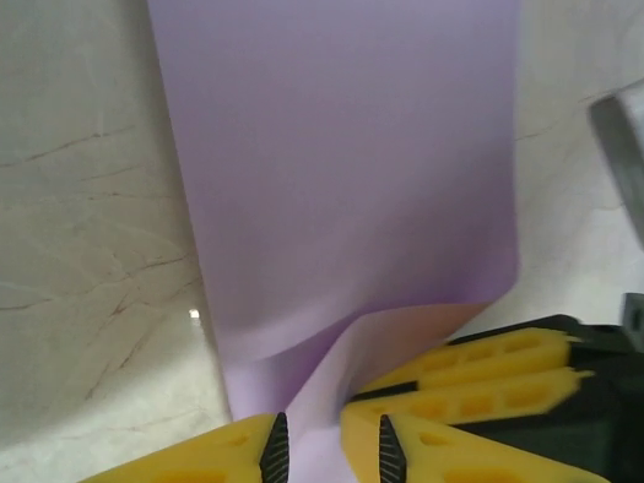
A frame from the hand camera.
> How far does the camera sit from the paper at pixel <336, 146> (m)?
0.108 m from the camera.
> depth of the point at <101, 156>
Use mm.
The camera is 82 mm from the point at <101, 156>.
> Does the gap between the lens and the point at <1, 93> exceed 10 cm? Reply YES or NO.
NO
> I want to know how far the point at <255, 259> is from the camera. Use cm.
Maybe 10.6 cm.
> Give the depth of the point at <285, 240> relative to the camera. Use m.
Somewhere near 0.109 m.
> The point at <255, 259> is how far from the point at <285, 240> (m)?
Around 0.008 m, point to point.
